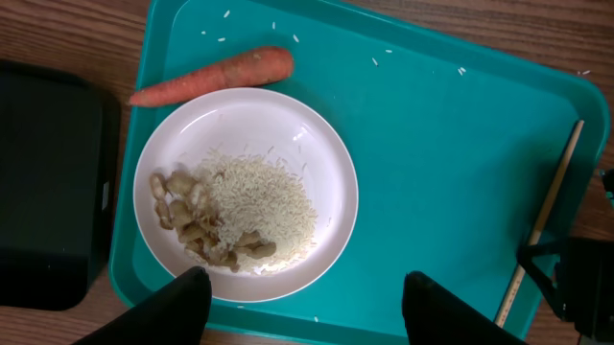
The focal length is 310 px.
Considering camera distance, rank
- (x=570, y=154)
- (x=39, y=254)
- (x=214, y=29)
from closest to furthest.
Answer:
(x=214, y=29) → (x=39, y=254) → (x=570, y=154)

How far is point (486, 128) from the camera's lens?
289 mm

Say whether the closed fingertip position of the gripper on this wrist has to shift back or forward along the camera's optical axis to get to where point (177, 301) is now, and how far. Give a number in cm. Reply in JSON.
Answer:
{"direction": "back", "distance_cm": 2.2}

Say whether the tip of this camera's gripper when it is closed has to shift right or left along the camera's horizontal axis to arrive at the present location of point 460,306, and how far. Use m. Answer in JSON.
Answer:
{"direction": "right", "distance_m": 0.035}

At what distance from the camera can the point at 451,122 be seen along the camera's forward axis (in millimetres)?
284

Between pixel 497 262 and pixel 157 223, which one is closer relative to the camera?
pixel 157 223

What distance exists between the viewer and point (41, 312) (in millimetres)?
286

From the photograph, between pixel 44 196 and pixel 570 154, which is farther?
pixel 570 154

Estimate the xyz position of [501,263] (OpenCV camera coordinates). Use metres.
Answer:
(0.199, 0.092, 0.318)

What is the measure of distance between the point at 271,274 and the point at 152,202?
122 mm

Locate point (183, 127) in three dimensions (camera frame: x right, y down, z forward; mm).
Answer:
(-100, -37, 251)

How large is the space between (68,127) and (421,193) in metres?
0.31

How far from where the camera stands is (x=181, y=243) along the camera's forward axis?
0.27 metres

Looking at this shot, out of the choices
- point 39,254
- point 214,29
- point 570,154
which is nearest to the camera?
point 214,29

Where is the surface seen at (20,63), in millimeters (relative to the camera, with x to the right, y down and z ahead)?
(-227, -87, 244)

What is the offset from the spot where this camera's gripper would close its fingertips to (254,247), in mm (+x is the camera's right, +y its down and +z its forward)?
(-45, 30, 172)

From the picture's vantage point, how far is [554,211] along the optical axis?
0.31m

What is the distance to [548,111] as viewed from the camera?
291 millimetres

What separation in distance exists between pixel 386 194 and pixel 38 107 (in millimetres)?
302

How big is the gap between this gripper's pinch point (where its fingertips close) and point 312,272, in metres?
0.19

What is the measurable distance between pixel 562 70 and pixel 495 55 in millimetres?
80

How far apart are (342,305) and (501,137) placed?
0.730 feet

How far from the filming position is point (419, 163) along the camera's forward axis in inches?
11.37

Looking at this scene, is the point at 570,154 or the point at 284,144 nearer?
the point at 284,144

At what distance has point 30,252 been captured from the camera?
27.1cm

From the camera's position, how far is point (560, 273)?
248 mm

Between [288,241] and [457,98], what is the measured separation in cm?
20.0
